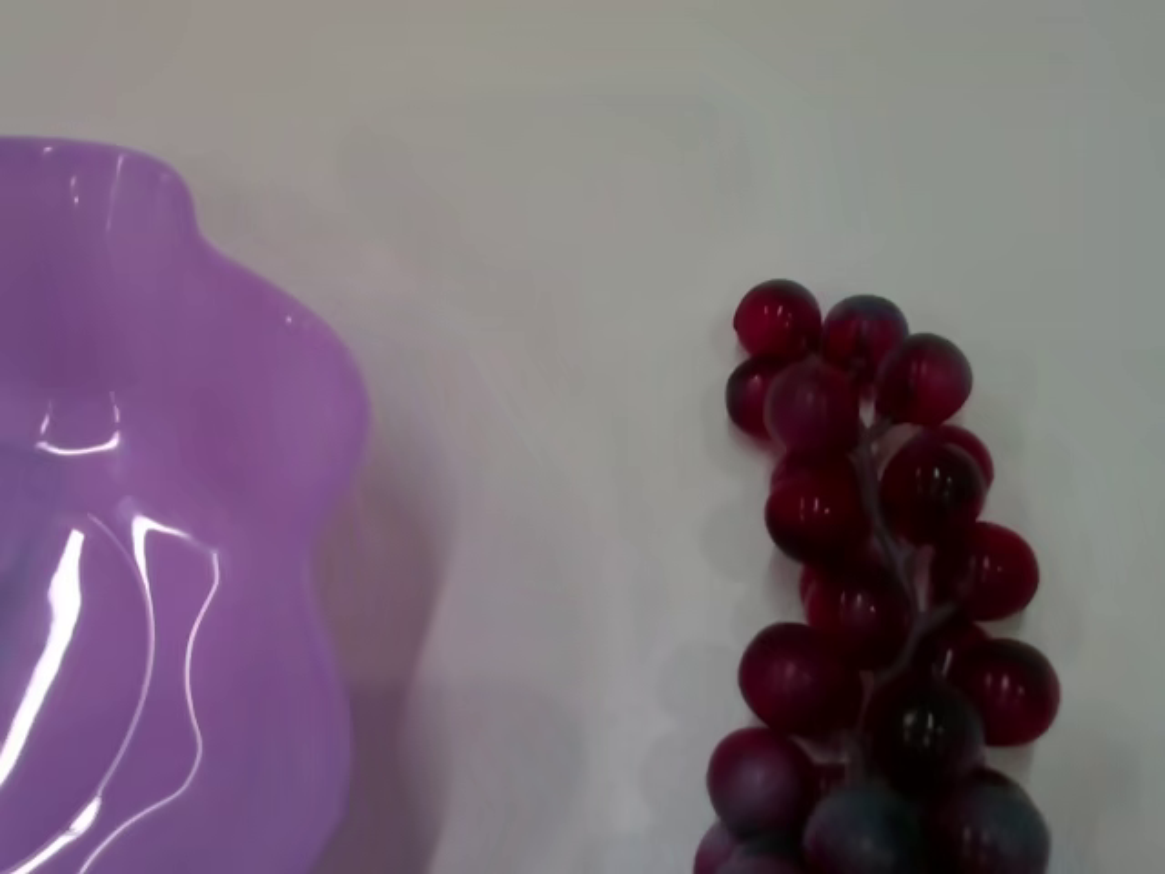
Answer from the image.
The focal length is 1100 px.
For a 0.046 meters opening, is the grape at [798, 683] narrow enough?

yes

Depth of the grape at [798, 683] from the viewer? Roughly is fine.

22 centimeters

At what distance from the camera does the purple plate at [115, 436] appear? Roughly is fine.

27 centimeters

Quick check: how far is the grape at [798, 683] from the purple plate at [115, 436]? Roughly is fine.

17 centimeters

